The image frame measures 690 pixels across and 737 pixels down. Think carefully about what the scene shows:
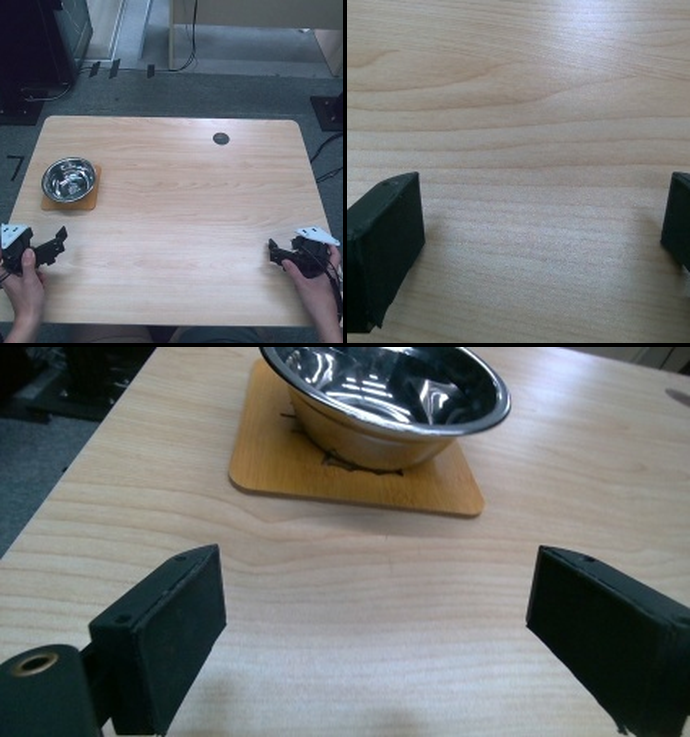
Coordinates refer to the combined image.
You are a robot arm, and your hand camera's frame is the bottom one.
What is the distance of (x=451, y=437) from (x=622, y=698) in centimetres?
11.2

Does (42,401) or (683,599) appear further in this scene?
(42,401)

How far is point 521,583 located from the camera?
172 mm

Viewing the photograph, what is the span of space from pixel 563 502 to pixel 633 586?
0.574 ft

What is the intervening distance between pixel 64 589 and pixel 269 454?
0.108 metres

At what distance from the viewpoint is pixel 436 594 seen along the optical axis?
15.7 centimetres

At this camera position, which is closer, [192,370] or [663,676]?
[663,676]

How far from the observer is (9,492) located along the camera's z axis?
0.889 metres

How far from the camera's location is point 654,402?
380 millimetres

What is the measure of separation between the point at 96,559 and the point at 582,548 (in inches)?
9.42

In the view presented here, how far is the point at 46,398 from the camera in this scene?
1.104 meters

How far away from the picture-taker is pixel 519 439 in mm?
264

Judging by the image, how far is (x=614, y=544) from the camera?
209mm

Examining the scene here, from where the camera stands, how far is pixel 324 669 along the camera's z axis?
126mm

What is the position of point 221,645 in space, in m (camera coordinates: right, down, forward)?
(-0.044, 0.036, 0.124)

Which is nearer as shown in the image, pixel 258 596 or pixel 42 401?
pixel 258 596

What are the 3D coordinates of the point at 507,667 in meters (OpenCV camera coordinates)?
(0.065, 0.051, 0.142)
